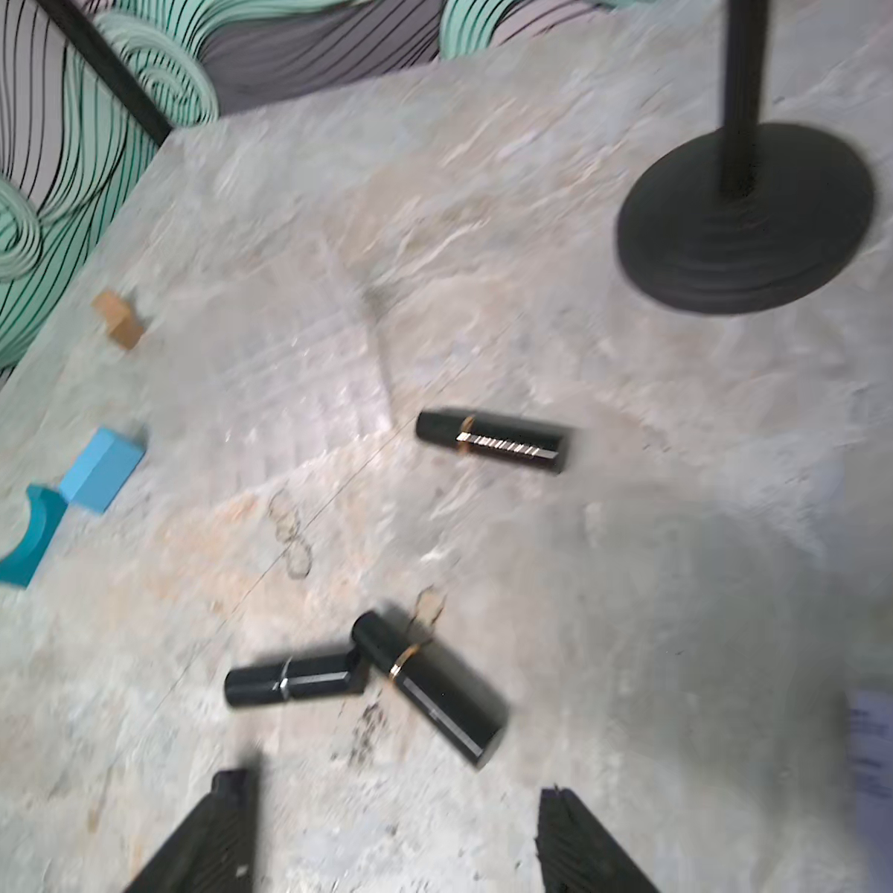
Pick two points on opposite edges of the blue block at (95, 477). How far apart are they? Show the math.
True size: about 5.4 cm
Opposite edges: (77, 504), (123, 438)
Apparent size = sqrt((123 - 77)^2 + (504 - 438)^2) = 80 px
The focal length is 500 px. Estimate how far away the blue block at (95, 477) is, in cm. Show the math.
Depth = focal length * true size / apparent size = 500 * 5.4 / 80 = 33.8 cm
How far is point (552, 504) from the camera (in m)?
0.227
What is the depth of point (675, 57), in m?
0.269
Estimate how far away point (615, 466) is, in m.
0.220
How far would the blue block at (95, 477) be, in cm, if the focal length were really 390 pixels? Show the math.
Depth = focal length * true size / apparent size = 390 * 5.4 / 80 = 26.3 cm
